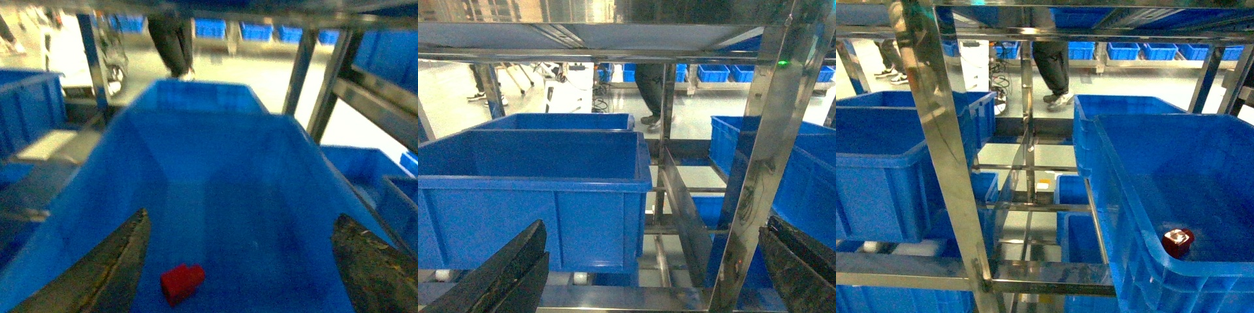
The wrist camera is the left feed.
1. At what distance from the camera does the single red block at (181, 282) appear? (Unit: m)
The camera is 0.33 meters from the single red block at (181, 282).
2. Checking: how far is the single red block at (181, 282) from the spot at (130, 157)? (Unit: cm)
Close to 25 centimeters.
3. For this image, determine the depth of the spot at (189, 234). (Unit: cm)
Roughly 46 centimeters from the viewpoint.
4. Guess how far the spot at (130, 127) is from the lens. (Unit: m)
The depth is 0.48 meters.
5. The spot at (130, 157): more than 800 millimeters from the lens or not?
No.
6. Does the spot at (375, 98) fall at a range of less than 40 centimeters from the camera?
No.
